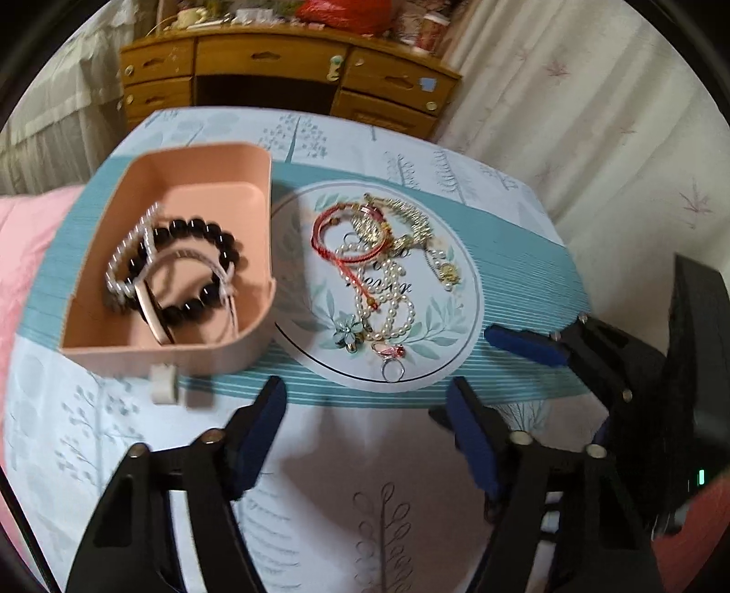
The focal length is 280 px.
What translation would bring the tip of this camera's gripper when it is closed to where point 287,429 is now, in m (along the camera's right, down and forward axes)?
(-0.044, 0.035, 0.019)

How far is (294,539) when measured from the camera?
11.8 centimetres

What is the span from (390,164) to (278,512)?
1.141 ft

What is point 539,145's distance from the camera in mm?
423

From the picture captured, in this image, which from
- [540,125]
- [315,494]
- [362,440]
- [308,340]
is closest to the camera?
[315,494]

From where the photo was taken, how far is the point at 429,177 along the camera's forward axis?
0.313m

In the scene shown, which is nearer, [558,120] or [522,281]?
[522,281]

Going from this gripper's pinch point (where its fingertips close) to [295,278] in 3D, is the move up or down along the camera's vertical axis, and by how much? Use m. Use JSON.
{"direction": "up", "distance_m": 0.057}

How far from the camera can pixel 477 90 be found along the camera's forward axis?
0.552 meters

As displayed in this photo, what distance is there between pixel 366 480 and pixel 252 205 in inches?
8.83

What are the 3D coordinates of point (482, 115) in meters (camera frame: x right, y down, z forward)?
(0.307, -0.499, 0.545)

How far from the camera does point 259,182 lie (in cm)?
21.5

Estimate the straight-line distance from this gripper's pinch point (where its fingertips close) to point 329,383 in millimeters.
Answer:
46

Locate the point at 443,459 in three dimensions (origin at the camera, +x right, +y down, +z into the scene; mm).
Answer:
(54, 101, 165)

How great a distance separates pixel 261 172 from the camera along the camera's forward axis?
20.3 centimetres

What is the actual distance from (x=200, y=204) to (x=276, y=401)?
193mm

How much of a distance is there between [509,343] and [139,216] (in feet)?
0.988

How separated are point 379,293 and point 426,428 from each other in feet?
0.340

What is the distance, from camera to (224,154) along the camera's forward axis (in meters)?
0.189

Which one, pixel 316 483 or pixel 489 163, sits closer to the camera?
pixel 316 483

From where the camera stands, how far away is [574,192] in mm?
371

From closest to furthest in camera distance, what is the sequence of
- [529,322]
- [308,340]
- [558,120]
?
[308,340] → [529,322] → [558,120]

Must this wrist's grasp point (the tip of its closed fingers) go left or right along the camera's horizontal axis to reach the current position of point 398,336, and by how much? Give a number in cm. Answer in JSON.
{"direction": "right", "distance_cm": 2.5}

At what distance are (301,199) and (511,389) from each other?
246 mm

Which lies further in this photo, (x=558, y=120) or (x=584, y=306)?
(x=558, y=120)

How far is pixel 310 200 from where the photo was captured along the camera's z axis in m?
0.237

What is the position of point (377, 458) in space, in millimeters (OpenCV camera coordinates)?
(8, 91, 155)
